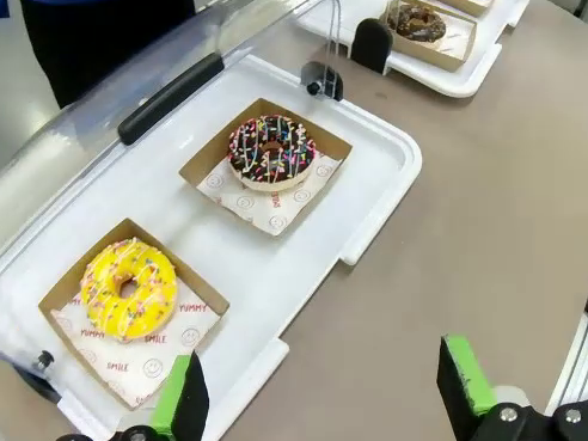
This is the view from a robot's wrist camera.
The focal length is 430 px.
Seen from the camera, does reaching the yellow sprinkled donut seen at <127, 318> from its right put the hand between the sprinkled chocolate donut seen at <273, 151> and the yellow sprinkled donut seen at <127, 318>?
yes
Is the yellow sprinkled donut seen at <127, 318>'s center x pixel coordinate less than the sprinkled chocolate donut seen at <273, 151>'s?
yes
